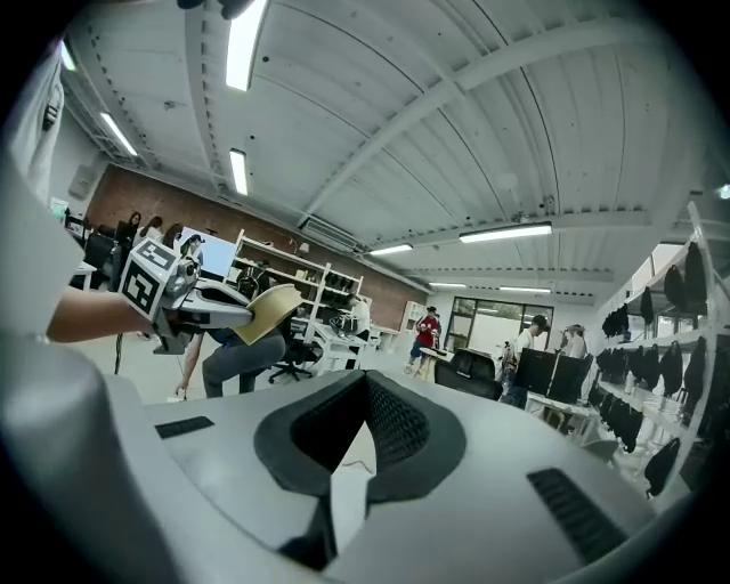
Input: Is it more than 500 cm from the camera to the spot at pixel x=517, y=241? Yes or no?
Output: No.
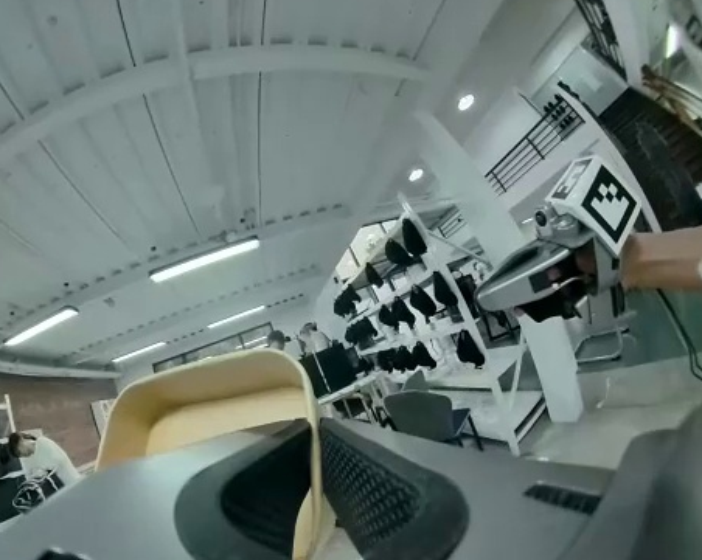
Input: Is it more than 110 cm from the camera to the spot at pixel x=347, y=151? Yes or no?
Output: Yes.
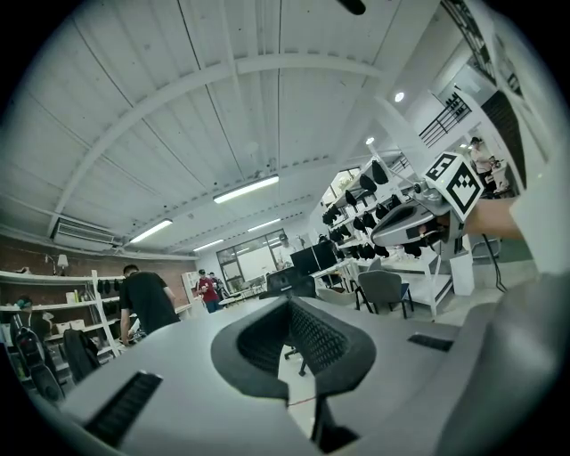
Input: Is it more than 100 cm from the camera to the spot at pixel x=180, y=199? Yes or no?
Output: Yes.
